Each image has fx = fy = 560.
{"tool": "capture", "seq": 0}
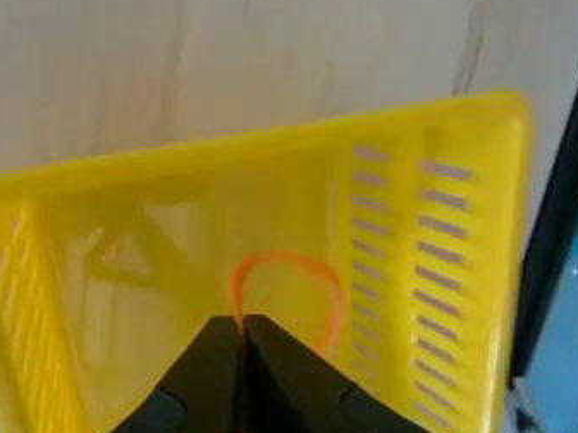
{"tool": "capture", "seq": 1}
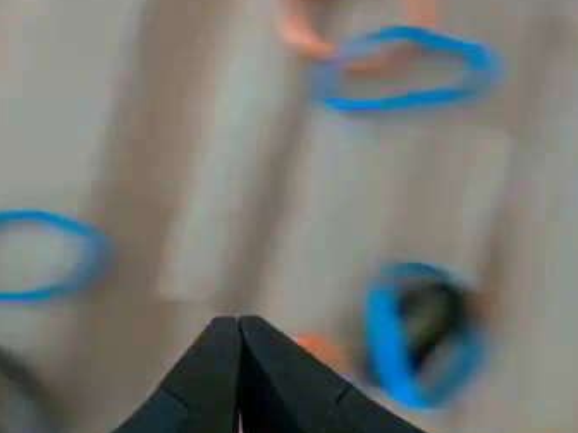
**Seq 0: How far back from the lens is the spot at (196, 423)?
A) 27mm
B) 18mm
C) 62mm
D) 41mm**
C)

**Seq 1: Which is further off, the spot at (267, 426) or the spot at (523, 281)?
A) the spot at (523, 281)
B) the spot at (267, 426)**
A)

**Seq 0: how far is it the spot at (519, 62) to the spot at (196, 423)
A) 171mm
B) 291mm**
A)

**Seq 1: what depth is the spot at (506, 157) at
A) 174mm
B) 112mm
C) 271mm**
C)

